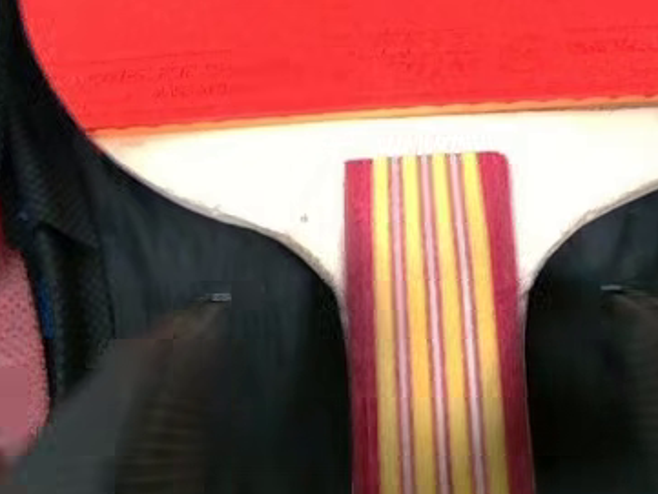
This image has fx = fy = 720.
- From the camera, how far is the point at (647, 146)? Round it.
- 4 inches.
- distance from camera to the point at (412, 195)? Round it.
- 4 inches.
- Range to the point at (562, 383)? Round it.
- 4 inches.
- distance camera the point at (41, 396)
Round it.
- 5 inches.
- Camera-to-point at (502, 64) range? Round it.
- 5 inches.
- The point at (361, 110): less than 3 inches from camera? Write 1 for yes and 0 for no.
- 0
